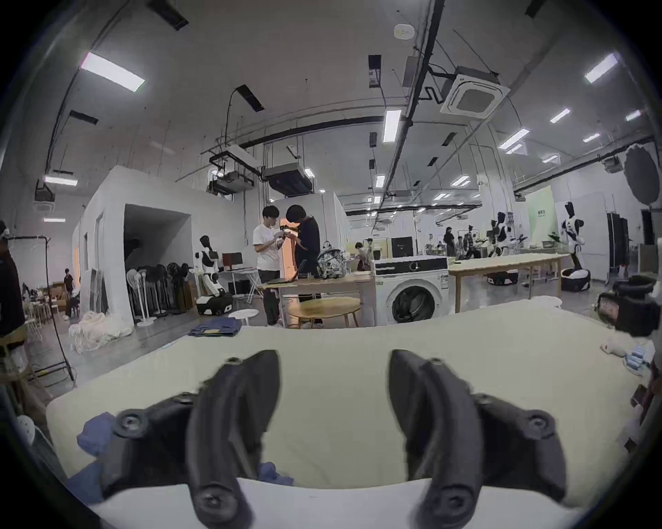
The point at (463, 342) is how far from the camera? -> 60.0 cm
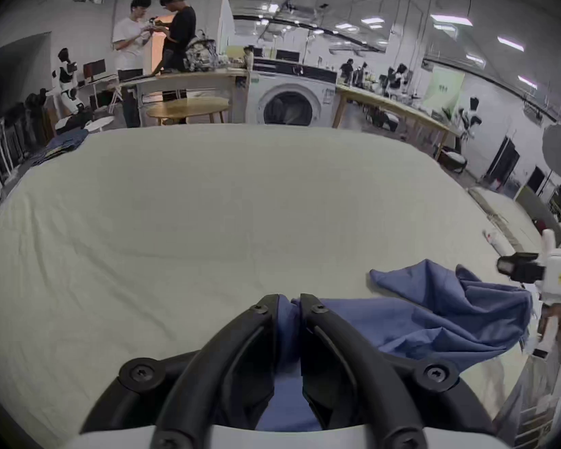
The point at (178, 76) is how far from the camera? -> 89.0 cm
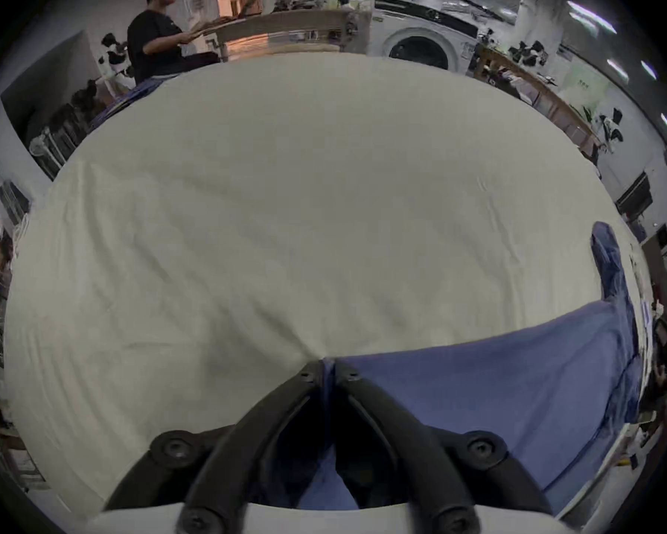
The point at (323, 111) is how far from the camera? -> 22.5 cm
